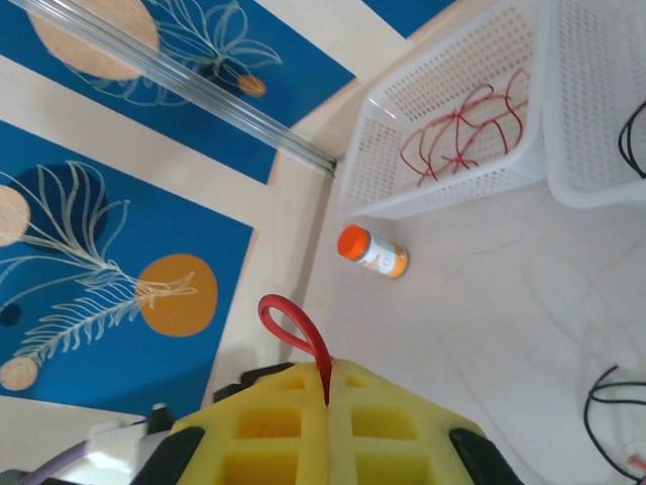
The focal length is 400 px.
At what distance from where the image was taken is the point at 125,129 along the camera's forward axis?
764 mm

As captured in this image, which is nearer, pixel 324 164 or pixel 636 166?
pixel 636 166

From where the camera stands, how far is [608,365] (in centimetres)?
36.2

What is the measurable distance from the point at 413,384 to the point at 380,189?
0.330 metres

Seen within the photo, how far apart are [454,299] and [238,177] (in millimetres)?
554

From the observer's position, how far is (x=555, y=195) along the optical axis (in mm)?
353

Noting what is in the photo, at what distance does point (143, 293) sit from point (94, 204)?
0.604 feet

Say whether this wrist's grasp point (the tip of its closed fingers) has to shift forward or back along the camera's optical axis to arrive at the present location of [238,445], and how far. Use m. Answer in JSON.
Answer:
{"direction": "back", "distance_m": 0.034}

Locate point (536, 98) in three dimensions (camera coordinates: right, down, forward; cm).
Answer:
(22.0, -14.7, 40.2)

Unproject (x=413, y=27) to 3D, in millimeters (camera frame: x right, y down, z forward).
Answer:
(144, -336, 616)

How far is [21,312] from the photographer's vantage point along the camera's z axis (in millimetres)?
634

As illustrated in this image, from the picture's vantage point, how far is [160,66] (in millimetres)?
796

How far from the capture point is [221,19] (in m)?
0.682

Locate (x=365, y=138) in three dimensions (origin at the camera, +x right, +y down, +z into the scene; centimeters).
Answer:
(8.0, -18.6, 71.1)

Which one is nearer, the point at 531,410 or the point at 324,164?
the point at 531,410

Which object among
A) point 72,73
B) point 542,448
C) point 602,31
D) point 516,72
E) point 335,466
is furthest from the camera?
point 72,73

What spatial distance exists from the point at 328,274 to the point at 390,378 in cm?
28.4

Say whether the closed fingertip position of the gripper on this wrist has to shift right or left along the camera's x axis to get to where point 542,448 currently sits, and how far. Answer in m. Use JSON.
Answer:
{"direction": "right", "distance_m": 0.213}

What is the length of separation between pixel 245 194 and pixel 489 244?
54.8cm

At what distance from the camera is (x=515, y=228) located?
494 mm

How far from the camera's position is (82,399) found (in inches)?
25.97

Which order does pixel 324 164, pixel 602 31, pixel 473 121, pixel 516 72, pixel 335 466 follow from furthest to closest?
pixel 324 164 → pixel 473 121 → pixel 516 72 → pixel 602 31 → pixel 335 466

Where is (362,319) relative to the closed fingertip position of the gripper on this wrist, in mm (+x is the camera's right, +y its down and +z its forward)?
(69, 97, 577)

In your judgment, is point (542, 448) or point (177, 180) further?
point (177, 180)

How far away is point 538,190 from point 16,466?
2.779ft

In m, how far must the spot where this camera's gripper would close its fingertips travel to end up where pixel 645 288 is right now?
0.399

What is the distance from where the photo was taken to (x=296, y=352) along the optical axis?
0.808 meters
